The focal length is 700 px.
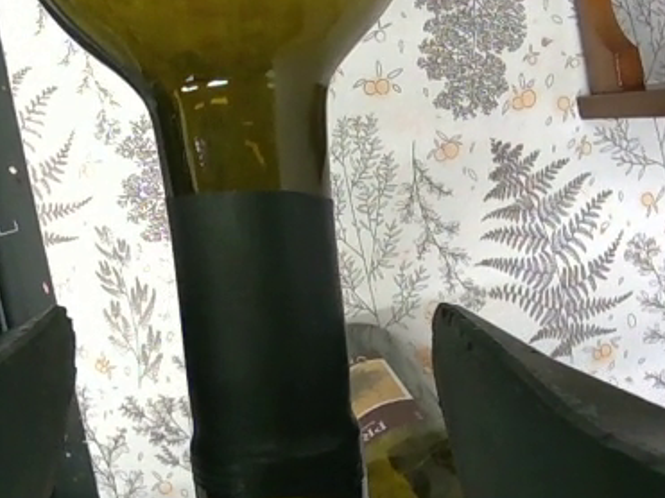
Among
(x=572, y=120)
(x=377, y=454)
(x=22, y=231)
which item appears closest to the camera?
(x=377, y=454)

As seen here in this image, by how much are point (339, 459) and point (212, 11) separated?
0.073 meters

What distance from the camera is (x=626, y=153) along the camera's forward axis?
1.591 ft

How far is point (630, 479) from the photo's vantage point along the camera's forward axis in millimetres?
72

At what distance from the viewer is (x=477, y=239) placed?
47.9cm

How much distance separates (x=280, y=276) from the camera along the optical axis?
0.362ft

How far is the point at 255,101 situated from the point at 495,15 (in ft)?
1.270

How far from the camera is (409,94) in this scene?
456 mm

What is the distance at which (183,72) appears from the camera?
10.8cm

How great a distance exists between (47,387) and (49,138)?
34.1cm

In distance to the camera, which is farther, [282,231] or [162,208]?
[162,208]

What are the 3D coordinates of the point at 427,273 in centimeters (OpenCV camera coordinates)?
(6.2, 1.6, 47.8)

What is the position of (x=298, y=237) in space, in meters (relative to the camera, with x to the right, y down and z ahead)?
(-0.006, -0.002, 0.112)

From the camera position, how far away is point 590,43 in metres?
0.453

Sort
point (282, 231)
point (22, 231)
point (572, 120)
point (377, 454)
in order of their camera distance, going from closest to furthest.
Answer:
point (282, 231)
point (377, 454)
point (22, 231)
point (572, 120)

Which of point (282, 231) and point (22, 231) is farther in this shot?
point (22, 231)

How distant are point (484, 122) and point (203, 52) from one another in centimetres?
38.3

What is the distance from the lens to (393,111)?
45.6 cm

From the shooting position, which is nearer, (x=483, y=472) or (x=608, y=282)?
(x=483, y=472)

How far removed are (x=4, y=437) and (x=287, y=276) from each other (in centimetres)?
5.0

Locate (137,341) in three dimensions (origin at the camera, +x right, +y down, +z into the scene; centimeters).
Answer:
(-12.9, 6.1, 45.5)

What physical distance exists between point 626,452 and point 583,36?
434 mm

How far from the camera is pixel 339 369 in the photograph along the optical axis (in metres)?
0.118
